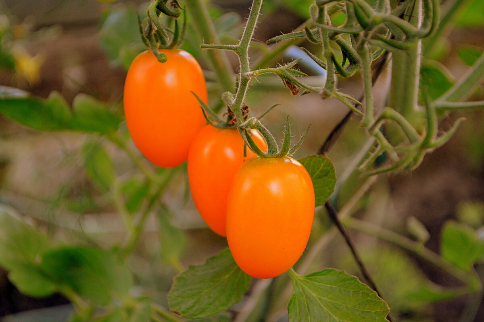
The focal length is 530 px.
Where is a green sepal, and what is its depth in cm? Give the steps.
Position in the image: (285, 140)
Endpoints: (282, 157), (288, 114)
Span in the image = sqrt((288 - 282)^2 + (157 - 114)^2) = 43 px
Real span: about 1.3 cm
Depth = focal length * real span / span in the image = 530 * 1.3 / 43 = 16.0 cm
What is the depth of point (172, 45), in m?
0.20
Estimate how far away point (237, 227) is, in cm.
16.8
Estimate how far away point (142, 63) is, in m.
0.19
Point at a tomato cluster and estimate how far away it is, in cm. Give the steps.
Position in the image: (219, 166)
Endpoints: (132, 63), (298, 257)
Span in the image = sqrt((298 - 132)^2 + (257 - 63)^2) = 255 px
Real span: about 9.0 cm
Depth = focal length * real span / span in the image = 530 * 9.0 / 255 = 18.7 cm
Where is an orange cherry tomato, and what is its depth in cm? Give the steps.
Position in the image: (269, 215)
Endpoints: (260, 278), (278, 157)
Span in the image = sqrt((278 - 260)^2 + (278 - 157)^2) = 122 px
Real span: about 3.8 cm
Depth = focal length * real span / span in the image = 530 * 3.8 / 122 = 16.5 cm
